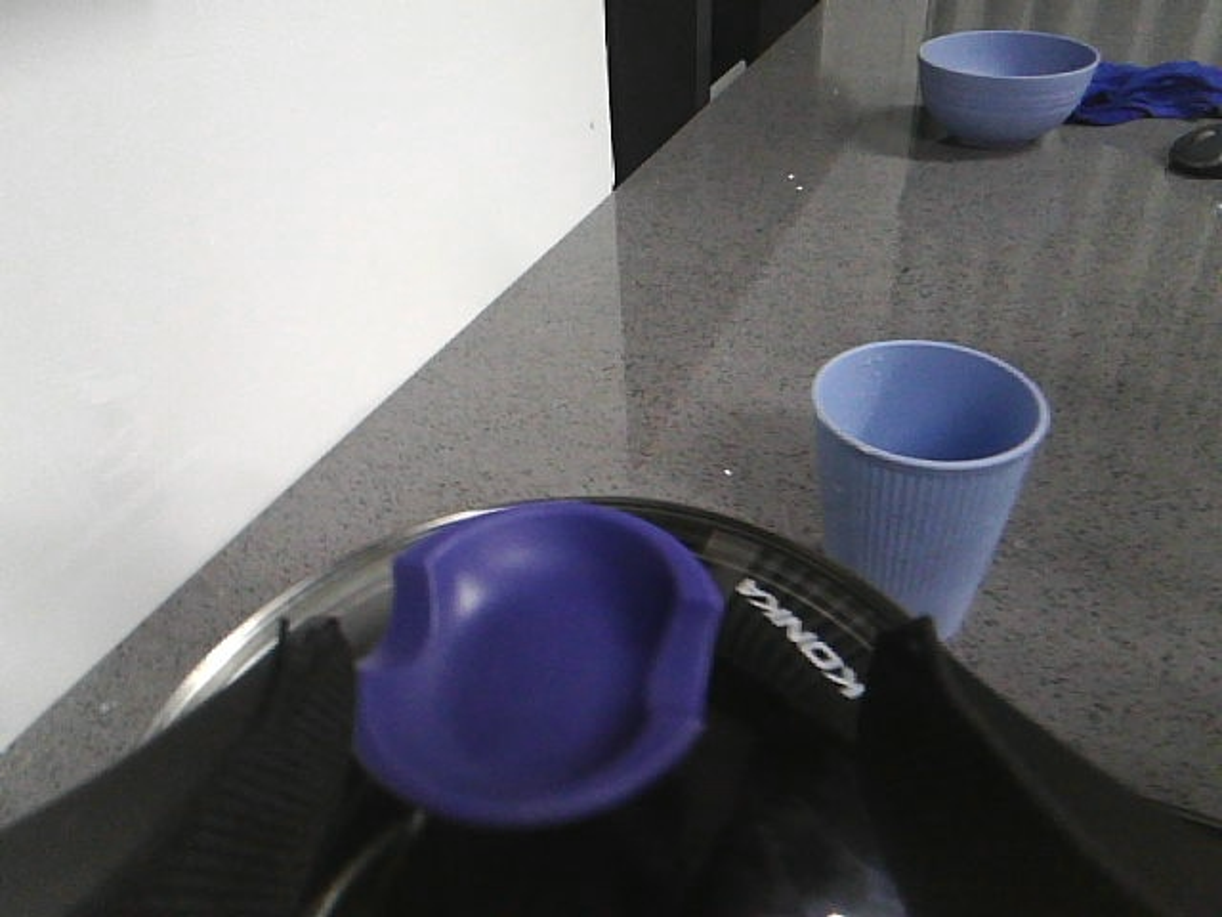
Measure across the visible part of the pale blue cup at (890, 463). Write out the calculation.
True size ≈ 7.4 cm
Edges: (818, 433), (1008, 514)
Size in the image = √((1008 - 818)² + (514 - 433)²) = 207 px
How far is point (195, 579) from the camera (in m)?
0.44
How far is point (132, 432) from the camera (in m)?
0.40
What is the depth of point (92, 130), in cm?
35.3
